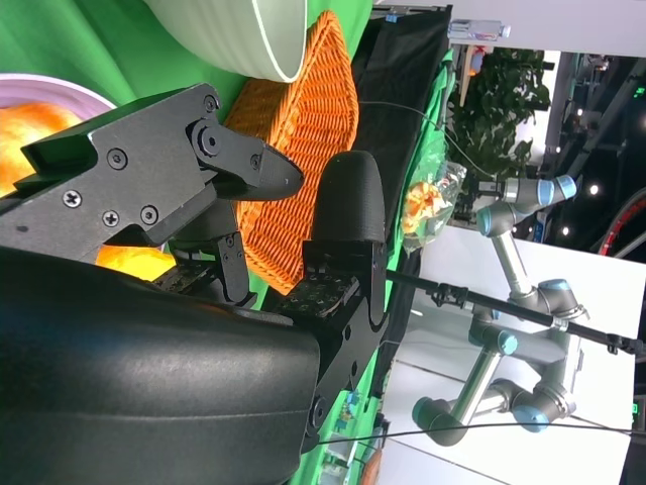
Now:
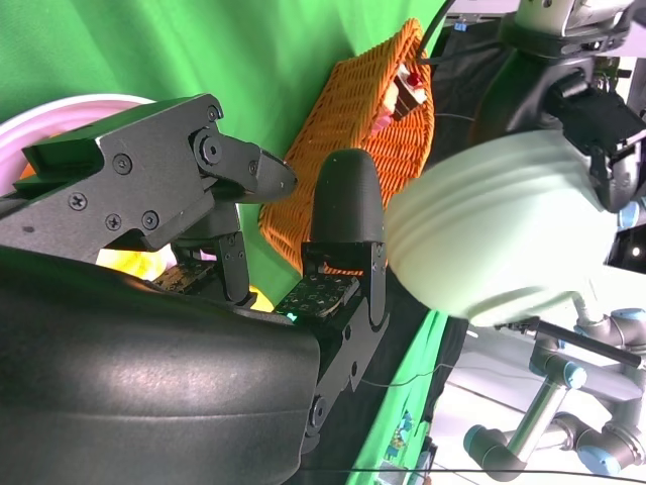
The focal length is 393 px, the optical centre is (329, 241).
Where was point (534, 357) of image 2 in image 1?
[472, 329]
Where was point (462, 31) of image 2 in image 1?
[393, 23]
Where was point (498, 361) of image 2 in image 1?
[441, 336]
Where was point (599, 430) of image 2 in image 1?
[530, 391]
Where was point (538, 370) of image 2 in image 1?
[476, 341]
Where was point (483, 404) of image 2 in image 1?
[428, 377]
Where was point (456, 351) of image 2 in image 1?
[401, 328]
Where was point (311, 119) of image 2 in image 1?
[237, 104]
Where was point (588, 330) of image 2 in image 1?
[519, 302]
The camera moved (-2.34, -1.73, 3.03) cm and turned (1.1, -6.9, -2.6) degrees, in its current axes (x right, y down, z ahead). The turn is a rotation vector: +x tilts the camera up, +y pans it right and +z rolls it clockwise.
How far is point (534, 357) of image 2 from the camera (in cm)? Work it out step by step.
Match in image 1: (472, 329)
Lens distortion: small
Corrected for the turn = (472, 329) rotated by (-1.1, 6.9, 2.6) degrees = (525, 350)
Shift in x = 525 − 534 = -9 px, too small to triangulate
Depth by eye ≈ 134.5 cm
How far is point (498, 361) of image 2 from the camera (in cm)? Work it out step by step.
Match in image 1: (441, 336)
Lens distortion: small
Corrected for the turn = (441, 336) rotated by (-1.1, 6.9, 2.6) degrees = (490, 355)
Shift in x = 490 − 498 = -8 px, too small to triangulate
Depth by eye ≈ 153.3 cm
